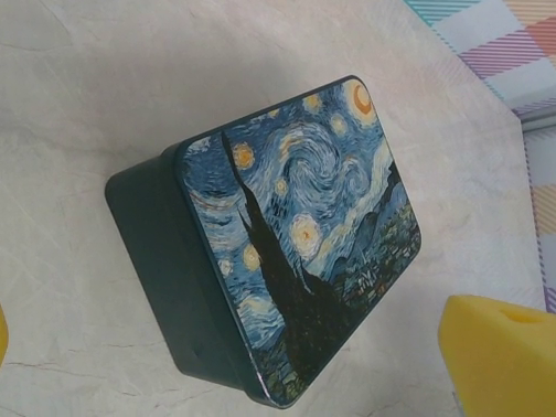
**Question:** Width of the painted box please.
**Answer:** about 13 centimetres

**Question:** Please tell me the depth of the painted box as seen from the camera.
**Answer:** about 21 centimetres

